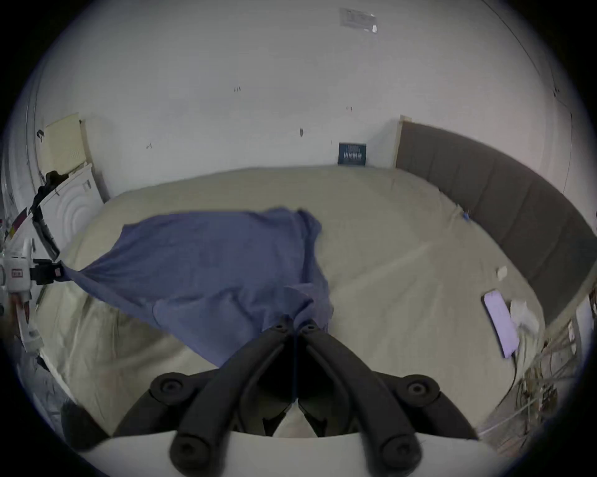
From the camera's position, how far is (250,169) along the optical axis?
3.050 feet

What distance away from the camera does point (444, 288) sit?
0.272 meters

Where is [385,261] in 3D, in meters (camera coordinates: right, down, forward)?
(0.182, 0.047, 0.342)

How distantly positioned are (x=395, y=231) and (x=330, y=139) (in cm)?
75.7

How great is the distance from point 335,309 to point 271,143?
943mm

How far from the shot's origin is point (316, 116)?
0.831 metres

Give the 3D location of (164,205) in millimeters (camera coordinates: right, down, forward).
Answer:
(-581, -146, 611)

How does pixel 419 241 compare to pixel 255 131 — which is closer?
pixel 419 241

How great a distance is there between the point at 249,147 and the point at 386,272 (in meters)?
0.951

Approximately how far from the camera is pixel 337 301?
0.280 metres

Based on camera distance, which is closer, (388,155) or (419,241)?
(419,241)

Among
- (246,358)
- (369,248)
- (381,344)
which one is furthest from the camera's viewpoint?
(369,248)

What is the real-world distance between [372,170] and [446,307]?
2.589 feet

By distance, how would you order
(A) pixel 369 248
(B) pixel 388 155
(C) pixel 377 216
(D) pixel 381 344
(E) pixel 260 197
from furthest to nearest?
1. (B) pixel 388 155
2. (E) pixel 260 197
3. (C) pixel 377 216
4. (A) pixel 369 248
5. (D) pixel 381 344

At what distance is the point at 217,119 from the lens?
0.774 meters

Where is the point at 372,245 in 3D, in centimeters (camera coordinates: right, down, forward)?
(16.7, 1.6, 38.1)

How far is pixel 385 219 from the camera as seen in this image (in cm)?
46.2

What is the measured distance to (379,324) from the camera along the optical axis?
0.241 m

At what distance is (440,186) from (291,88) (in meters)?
0.881

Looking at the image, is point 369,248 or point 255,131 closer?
point 369,248

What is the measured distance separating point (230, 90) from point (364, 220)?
3.116 ft

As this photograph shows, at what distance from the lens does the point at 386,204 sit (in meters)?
0.531

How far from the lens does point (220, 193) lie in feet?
2.149
